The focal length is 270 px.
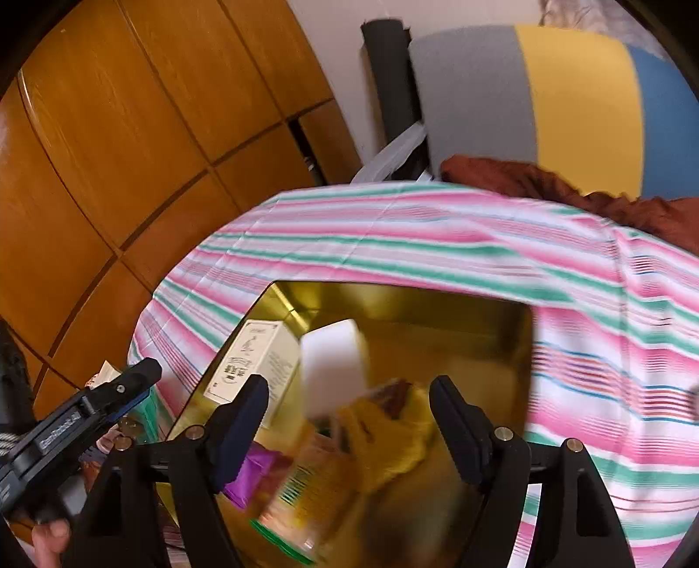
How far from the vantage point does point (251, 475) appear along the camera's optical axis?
0.173 meters

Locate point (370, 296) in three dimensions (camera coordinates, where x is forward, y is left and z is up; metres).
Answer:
(0.249, -0.021, 0.008)

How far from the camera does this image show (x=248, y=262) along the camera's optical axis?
1.516ft

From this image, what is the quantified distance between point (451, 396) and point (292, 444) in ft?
0.571

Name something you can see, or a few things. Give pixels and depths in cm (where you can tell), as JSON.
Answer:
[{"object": "shiny gold tray", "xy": [414, 315], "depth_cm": 23.8}, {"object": "blurred yellow packet", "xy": [392, 433], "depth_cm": 14.8}, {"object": "maroon cloth", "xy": [568, 192]}, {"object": "purple packet", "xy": [253, 476], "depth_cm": 17.3}, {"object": "cream carton", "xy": [253, 362], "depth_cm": 22.3}, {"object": "orange-yellow snack packet", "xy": [302, 494], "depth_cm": 15.3}]

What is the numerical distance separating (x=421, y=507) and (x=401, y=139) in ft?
2.767

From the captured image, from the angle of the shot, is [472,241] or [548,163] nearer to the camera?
[472,241]

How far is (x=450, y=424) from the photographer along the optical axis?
8.5cm

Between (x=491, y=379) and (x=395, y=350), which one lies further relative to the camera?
(x=395, y=350)

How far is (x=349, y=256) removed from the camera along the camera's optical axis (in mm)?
355

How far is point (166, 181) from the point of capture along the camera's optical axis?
571 millimetres

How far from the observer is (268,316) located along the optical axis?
298 millimetres

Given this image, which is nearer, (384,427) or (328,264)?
(384,427)

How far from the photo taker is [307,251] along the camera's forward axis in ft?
1.331

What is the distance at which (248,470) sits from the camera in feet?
0.569

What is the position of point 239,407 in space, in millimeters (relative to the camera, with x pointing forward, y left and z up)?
(86, 39, -36)

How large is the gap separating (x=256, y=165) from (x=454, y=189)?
28.63 inches

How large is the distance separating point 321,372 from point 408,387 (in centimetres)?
9.3
